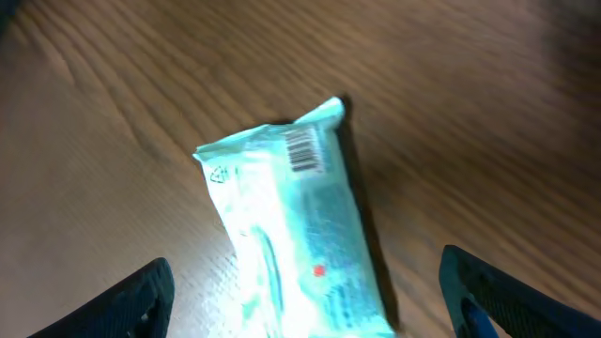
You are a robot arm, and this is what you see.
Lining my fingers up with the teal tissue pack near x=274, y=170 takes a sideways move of 1.1 centimetres left.
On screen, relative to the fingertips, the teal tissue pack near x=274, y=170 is higher.
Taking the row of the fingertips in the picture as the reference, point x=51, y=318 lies below it.
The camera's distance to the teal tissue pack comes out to 14.2 centimetres.
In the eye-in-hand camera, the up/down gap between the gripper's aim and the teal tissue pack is 1.1 centimetres up.
